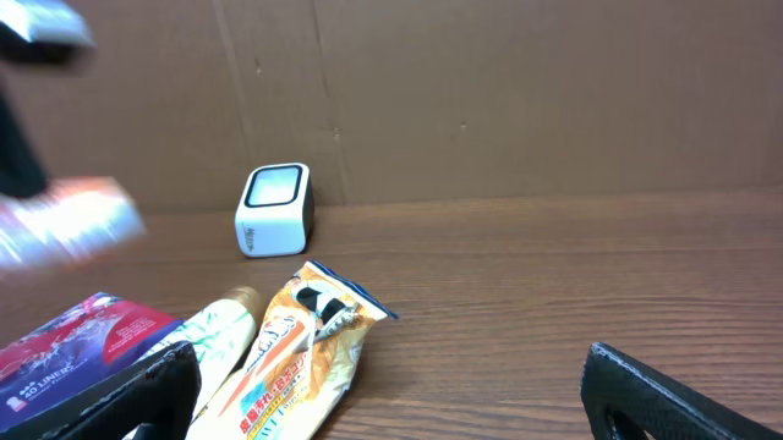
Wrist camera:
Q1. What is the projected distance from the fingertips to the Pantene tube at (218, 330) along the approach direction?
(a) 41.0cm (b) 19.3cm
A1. (b)

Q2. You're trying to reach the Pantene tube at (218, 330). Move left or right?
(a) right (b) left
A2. (b)

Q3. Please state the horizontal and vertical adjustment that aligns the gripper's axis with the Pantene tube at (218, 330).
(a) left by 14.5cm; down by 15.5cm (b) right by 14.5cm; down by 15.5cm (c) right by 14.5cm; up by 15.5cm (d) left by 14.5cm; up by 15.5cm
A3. (a)

